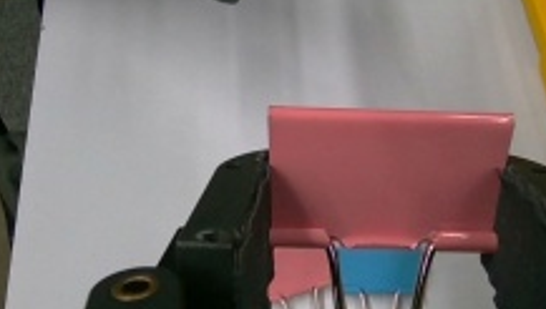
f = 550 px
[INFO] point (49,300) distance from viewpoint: 29.4 centimetres
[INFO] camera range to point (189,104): 34.3 centimetres
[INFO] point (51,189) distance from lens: 32.3 centimetres
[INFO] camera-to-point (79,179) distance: 32.5 centimetres
